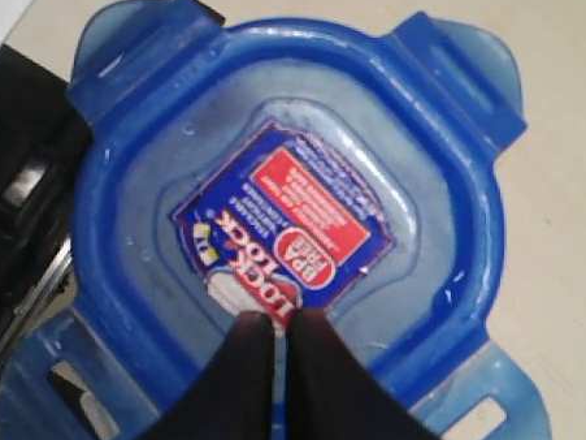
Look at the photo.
> Is the spot at pixel (568,220) further back in the scene than the spot at pixel (278,225)? Reply YES or NO.
YES.
> Compute the depth of the blue lid at (287,234) in camera coordinates. [cm]
Roughly 13.0 cm.
> please estimate depth for the spot at pixel (585,130)
[cm]
It's 32.9 cm away.
